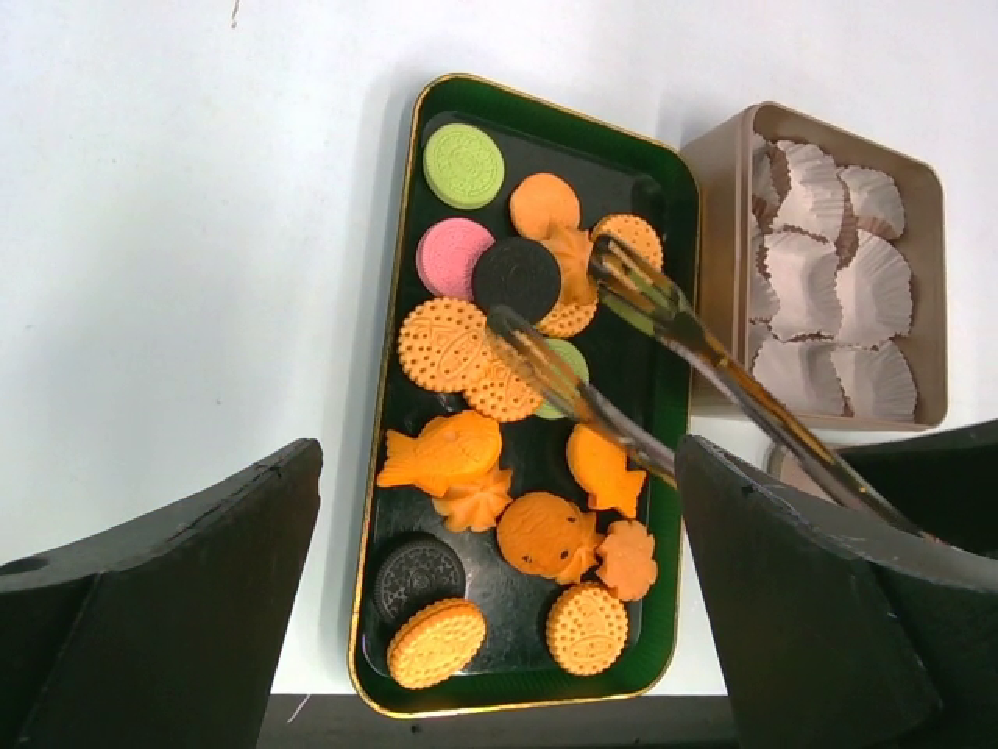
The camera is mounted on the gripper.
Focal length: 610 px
When listing objects in order starting from the image's right edge, does the orange cookie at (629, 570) come after or before the gripper?
[A] before [B] after
[A] before
From the camera's view, which side of the gripper is the orange cookie on, right or left?
[A] left [B] right
[B] right
